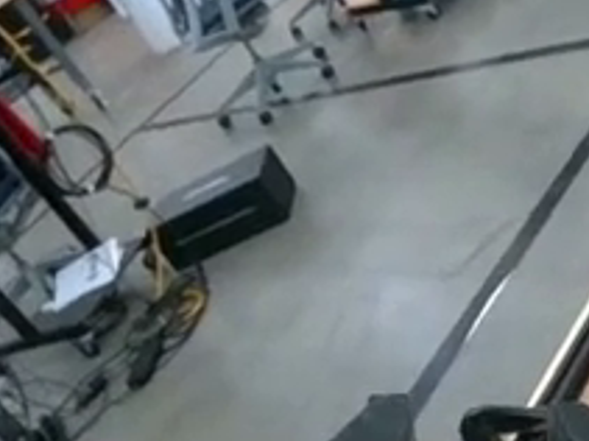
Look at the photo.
Q: Report the depth value at point (99, 57).
A: Roughly 6.47 m.
Q: Camera distance of point (327, 79)?
A: 4.56 m.
Q: Camera-to-point (291, 23) range?
A: 5.07 m, roughly.
Q: is point (556, 193) nearer to camera compared to point (523, 344)
Answer yes or no.
A: No
Q: What's the camera depth reading for point (381, 311)?
A: Approximately 2.64 m.
Q: dist point (523, 344) to point (327, 79)?
A: I get 2.63 m.
Q: please estimate depth for point (216, 73)
A: About 5.55 m from the camera.
Q: Work out how far point (216, 73) is from point (99, 57).
A: About 1.28 m.
